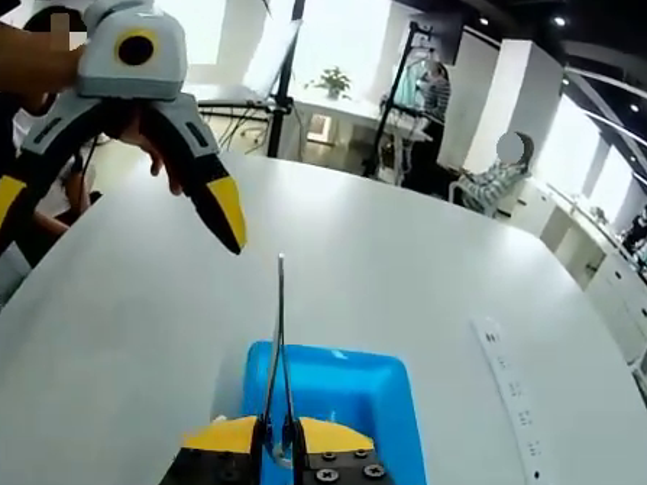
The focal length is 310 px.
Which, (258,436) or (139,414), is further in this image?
(139,414)

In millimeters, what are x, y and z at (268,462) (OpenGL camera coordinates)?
(-34, -154, -171)

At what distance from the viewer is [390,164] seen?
2.301 metres

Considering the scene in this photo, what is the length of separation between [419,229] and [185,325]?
46.0 centimetres

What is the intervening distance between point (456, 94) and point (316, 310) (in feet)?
14.032

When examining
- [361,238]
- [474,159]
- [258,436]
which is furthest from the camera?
[474,159]

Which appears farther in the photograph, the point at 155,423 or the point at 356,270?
the point at 356,270

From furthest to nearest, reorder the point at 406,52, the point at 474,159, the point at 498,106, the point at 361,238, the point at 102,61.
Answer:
the point at 474,159 > the point at 498,106 > the point at 406,52 > the point at 361,238 > the point at 102,61

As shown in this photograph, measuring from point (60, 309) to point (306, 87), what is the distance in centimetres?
315.9

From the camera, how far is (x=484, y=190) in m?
1.731

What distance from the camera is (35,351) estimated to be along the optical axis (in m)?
0.168

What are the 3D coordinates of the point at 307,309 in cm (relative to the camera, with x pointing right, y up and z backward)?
(-1.6, -7.0, -31.8)

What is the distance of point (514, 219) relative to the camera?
3.098m

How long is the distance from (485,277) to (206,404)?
0.494 meters

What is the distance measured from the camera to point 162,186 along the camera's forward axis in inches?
18.54

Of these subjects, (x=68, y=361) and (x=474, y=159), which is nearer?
(x=68, y=361)

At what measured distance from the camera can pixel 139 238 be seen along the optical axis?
1.120 ft

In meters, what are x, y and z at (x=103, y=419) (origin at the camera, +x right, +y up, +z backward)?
(-0.160, -0.128, -0.153)

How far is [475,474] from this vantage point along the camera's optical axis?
193mm

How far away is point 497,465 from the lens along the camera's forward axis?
0.666 ft

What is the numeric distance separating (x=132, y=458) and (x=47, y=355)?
12.9cm

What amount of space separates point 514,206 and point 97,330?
12.864 ft

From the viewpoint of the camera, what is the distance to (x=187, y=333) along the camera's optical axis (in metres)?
0.247
